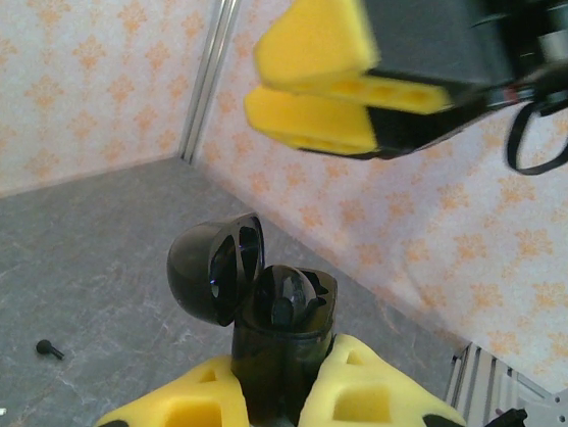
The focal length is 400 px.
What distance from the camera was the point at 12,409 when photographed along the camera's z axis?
14.90 inches

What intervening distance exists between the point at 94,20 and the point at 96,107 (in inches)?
5.70

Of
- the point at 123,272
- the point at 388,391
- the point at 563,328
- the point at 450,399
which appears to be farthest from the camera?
the point at 563,328

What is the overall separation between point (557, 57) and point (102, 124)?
730mm

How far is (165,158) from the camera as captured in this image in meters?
0.897

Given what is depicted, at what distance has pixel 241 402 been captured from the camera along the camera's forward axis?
2.70 inches

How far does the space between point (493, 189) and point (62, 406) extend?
0.675 m

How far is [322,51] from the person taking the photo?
0.402ft

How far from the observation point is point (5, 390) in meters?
0.390

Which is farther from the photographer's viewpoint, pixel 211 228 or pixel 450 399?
pixel 450 399

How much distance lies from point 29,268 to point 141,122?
0.381 m

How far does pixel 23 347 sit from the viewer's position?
1.416 feet

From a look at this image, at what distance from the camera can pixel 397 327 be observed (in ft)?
2.331

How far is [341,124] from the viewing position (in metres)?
0.186

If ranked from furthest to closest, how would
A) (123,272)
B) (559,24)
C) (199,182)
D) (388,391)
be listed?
(199,182) > (123,272) > (559,24) > (388,391)

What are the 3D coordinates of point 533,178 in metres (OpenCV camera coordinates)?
(0.389, -0.055, 0.635)

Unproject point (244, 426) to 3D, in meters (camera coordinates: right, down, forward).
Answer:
(-0.006, 0.034, 0.062)

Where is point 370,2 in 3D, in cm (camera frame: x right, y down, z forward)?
(2.5, -6.1, 11.8)

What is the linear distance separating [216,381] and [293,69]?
95mm

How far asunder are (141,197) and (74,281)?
24.6 cm

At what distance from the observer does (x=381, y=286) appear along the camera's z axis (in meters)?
0.817

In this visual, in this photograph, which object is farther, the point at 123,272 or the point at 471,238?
the point at 471,238

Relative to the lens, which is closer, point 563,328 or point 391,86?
point 391,86
